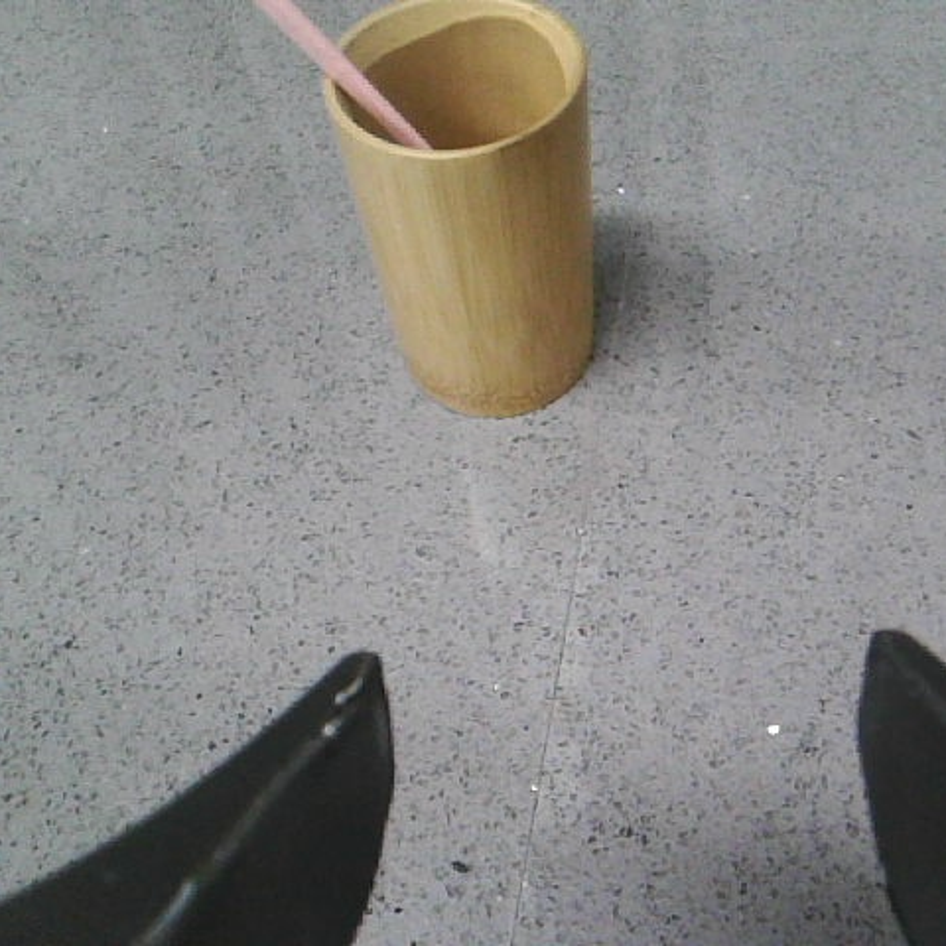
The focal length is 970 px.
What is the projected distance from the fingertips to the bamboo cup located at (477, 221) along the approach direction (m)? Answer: 0.204 meters.
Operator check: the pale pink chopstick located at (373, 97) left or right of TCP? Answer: Left.
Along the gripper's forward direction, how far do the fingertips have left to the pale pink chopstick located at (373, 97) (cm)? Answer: 21.9 centimeters.
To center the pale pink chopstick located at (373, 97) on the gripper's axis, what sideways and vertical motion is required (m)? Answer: Left 0.079 meters, up 0.067 meters.
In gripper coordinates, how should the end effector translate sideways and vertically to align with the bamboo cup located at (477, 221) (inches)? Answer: Left 1.9 inches, up 1.3 inches.
